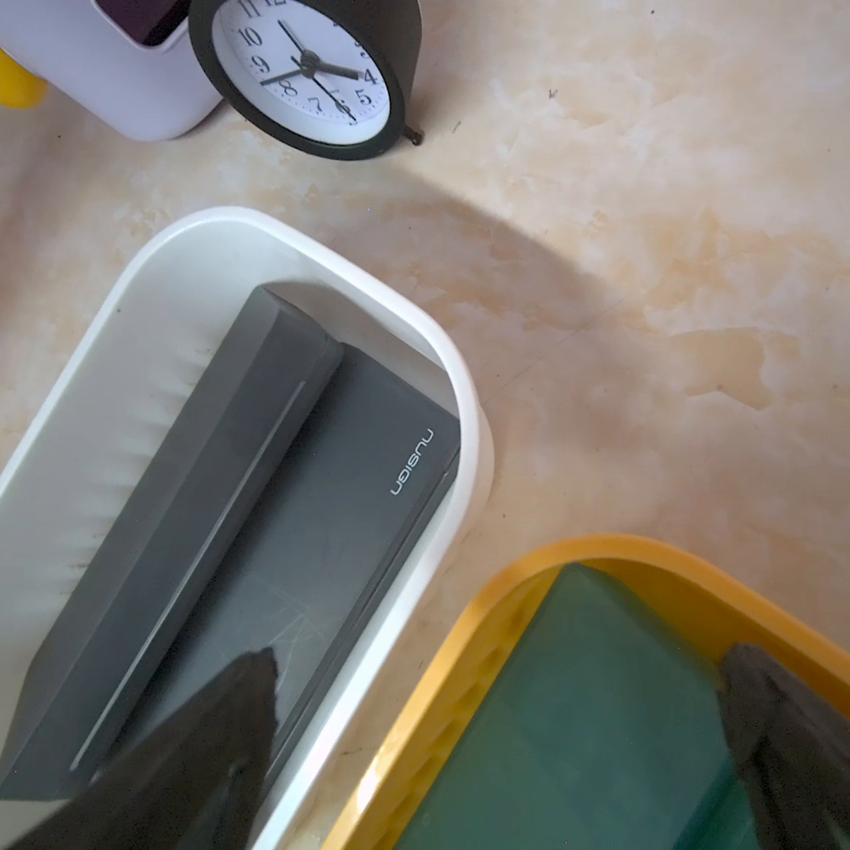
Sideways and up-down adjustment to point the claw at the white bin seen at (251,222)? Report lengths in inches. Reply in plain English.
Answer: That's 3.5 inches left and 2.8 inches up.
How far forward of the tool tip is the white bin seen at (251,222), along the tool axis? Report lengths in inches. Reply in plain English.
Answer: 4.8 inches.
